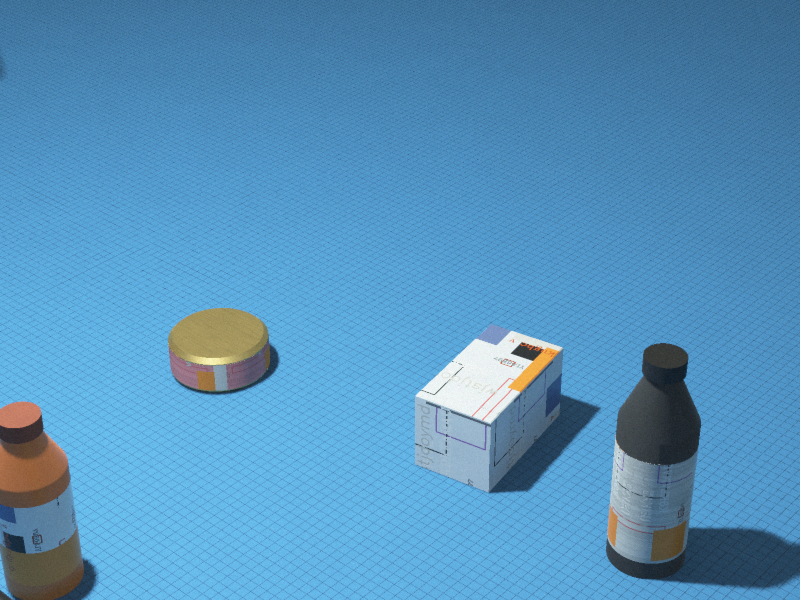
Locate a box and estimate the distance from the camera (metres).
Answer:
(488, 407), 1.183 metres

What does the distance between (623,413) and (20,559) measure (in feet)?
1.399

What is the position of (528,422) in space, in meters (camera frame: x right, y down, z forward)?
(0.101, 0.096, 1.232)

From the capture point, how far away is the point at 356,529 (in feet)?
3.832

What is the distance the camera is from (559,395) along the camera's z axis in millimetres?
1274

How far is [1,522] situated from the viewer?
1073 mm

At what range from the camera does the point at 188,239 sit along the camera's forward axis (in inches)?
60.33

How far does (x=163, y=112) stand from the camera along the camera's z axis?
5.822ft

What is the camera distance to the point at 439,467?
3.999 ft

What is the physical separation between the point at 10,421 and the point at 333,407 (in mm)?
325

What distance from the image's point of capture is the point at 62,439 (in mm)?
1262

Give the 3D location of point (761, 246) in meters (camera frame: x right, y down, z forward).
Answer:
(0.348, -0.052, 1.516)

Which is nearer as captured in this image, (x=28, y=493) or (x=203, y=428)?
(x=28, y=493)

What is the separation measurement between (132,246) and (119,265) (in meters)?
0.036

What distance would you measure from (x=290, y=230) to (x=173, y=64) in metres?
0.434

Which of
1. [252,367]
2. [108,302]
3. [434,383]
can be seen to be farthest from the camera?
[108,302]

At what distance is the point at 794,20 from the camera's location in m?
1.994
